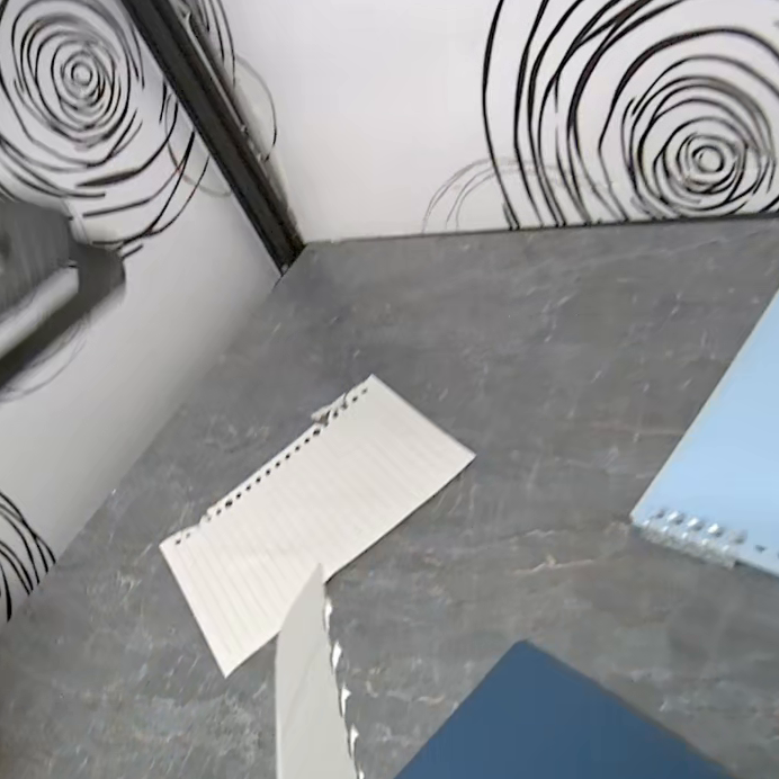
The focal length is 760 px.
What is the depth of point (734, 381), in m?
0.415
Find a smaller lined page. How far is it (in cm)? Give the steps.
Position in the image: (374, 459)
Endpoints: (192, 610), (422, 415)
Span in pixels = sqrt((422 - 192)**2 + (610 - 415)**2) = 302 px
Real span ~ 20.6 cm
Depth = focal length * real span / span in pixels = 760 * 20.6 / 302 = 51.8 cm
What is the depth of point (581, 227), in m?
0.572
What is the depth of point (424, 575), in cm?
44.6
